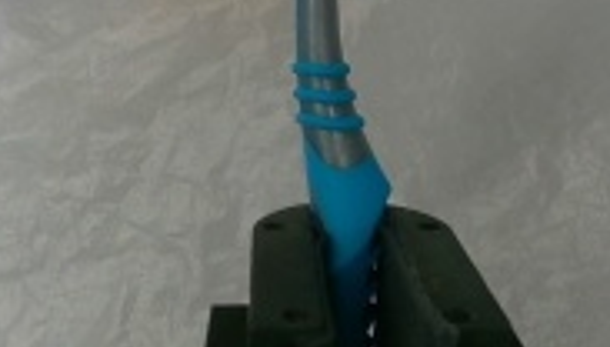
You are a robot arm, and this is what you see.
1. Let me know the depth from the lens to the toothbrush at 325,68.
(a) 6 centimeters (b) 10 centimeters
(b) 10 centimeters
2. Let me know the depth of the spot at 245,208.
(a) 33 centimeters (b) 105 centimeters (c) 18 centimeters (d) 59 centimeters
(c) 18 centimeters
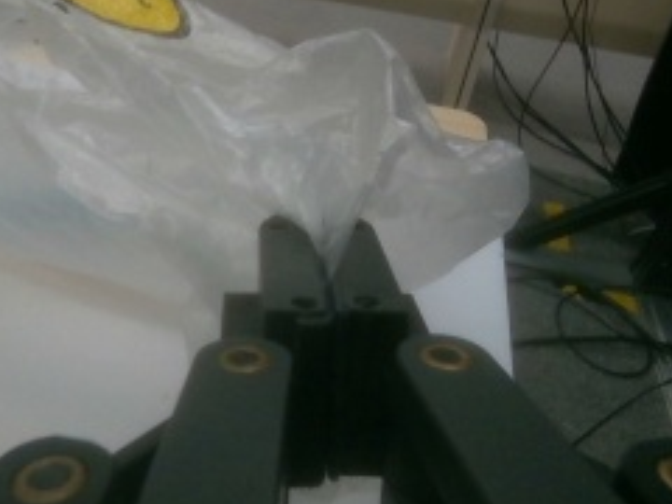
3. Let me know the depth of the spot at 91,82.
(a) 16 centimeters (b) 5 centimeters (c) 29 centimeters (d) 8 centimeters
(a) 16 centimeters
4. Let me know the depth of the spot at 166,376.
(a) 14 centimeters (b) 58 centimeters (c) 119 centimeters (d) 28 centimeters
(d) 28 centimeters
